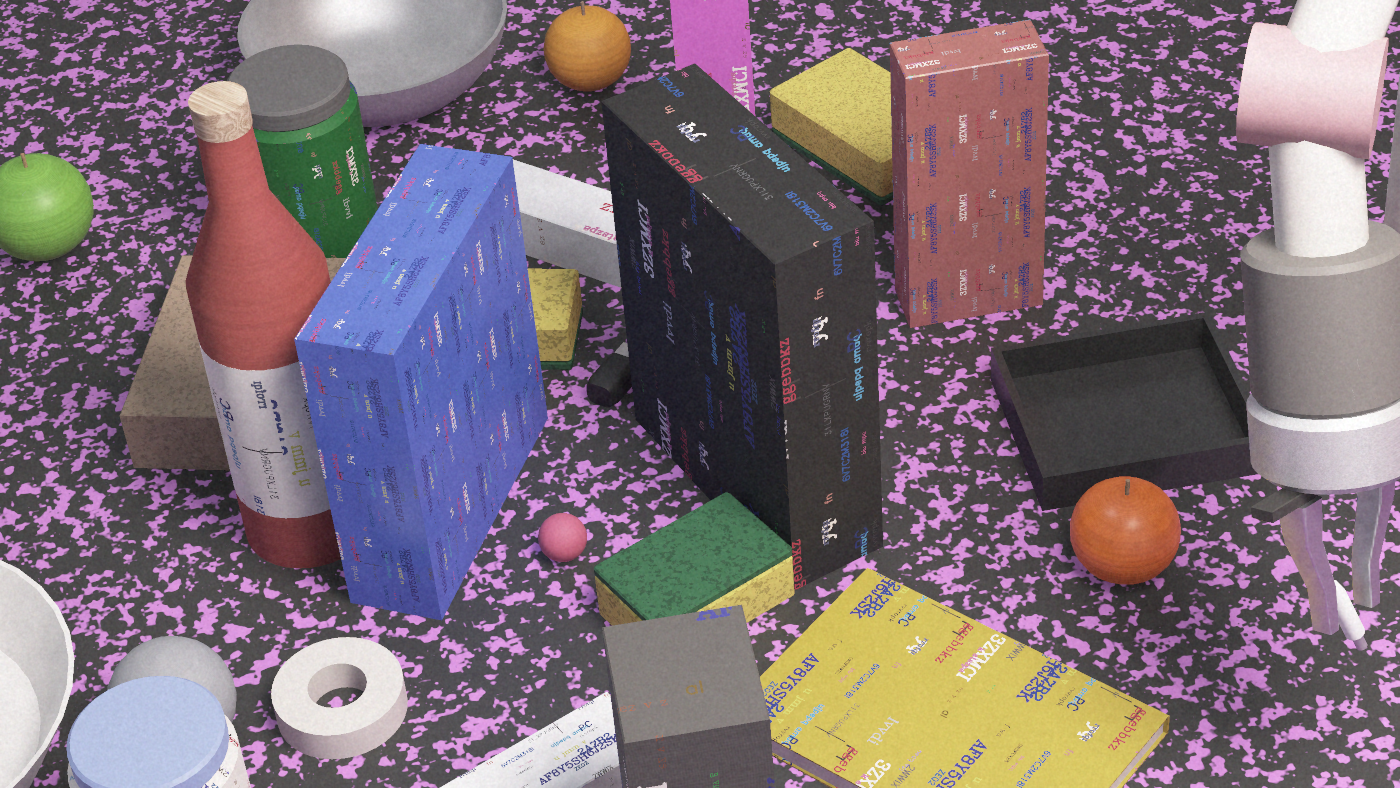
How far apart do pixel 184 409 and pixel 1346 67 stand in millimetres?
742

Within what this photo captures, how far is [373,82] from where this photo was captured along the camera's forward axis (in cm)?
192.1

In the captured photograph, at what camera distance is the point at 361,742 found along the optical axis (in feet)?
4.773

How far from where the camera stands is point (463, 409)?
4.953 feet

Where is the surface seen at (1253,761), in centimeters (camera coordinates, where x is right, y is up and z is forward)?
(28.6, -19.0, 141.7)

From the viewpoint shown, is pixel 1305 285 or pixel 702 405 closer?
pixel 1305 285

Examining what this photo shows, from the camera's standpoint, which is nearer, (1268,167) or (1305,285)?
(1305,285)

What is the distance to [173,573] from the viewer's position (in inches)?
61.90

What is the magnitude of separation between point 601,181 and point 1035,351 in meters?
0.346

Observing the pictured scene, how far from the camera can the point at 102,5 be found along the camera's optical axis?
6.644 ft

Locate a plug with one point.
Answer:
(611, 379)

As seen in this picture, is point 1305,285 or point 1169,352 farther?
point 1169,352

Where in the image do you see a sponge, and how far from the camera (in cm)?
(840, 121), 179.5 cm

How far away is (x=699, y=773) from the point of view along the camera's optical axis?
4.079 ft

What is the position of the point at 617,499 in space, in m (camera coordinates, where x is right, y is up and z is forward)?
(-0.048, -0.061, 1.595)

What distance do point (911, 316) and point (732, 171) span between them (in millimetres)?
284

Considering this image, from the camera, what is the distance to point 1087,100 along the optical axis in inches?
73.13

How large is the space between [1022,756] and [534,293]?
456 millimetres

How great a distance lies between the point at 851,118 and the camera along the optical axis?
179.6cm
